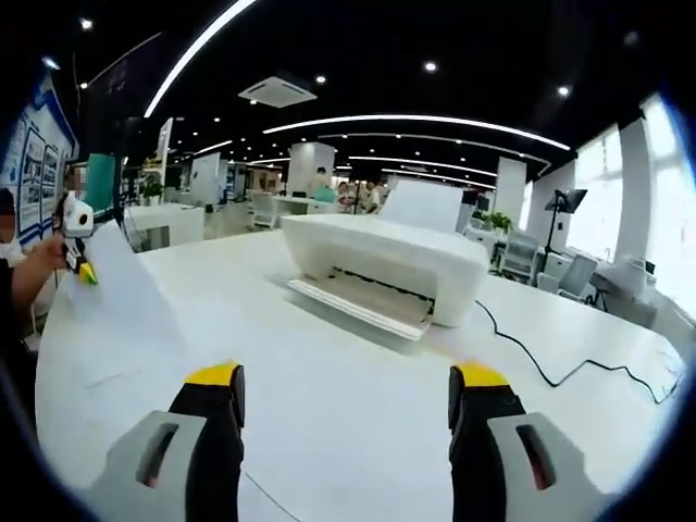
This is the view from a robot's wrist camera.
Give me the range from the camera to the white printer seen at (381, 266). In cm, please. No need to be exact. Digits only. 44
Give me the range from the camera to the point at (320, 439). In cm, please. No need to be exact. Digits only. 17
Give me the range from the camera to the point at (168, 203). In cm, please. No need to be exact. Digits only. 238
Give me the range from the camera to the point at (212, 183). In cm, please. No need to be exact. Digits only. 217
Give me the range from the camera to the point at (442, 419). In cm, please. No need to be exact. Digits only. 19
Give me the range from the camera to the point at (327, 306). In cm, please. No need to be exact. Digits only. 43
